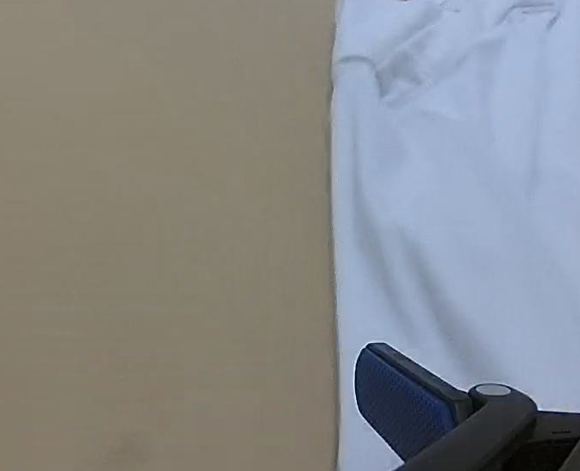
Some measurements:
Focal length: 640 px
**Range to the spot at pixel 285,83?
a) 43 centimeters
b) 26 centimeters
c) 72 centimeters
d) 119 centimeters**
a)

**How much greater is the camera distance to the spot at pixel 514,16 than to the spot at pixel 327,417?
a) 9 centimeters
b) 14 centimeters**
b)

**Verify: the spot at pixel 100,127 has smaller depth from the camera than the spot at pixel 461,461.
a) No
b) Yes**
a)

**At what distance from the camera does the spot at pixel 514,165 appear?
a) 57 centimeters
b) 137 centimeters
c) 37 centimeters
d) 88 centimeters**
c)

